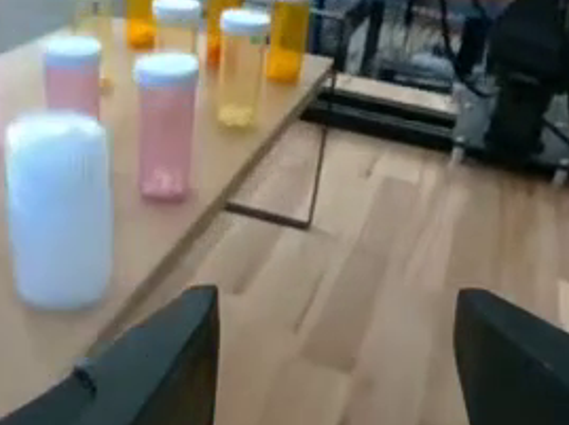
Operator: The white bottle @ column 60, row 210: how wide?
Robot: roughly 3.1 centimeters
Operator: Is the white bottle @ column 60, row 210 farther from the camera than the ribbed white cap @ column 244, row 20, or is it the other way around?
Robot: the ribbed white cap
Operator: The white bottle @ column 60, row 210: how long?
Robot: It's about 6.5 centimeters long.
